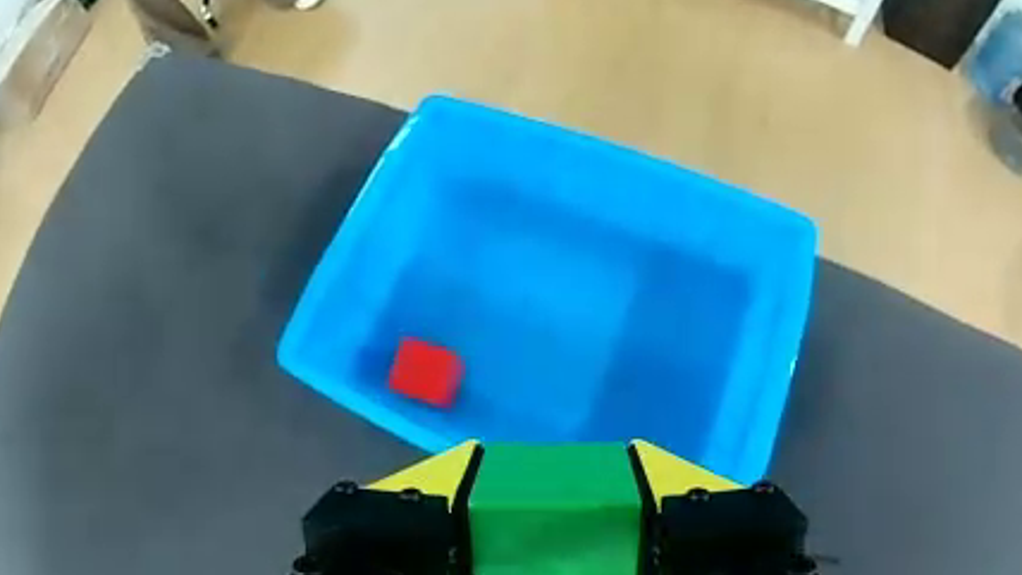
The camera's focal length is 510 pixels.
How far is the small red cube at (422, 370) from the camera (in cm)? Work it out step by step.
True span ≈ 3.5 cm
Edges: (395, 362), (459, 383)
Span in the image = √((459 − 395)² + (383 − 362)²) = 67 px
Depth = focal length × true span ÷ span in the image = 510 × 3.5 ÷ 67 = 26.6 cm
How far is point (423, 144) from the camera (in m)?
0.269
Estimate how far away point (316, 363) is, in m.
0.233
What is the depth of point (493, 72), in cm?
128.7
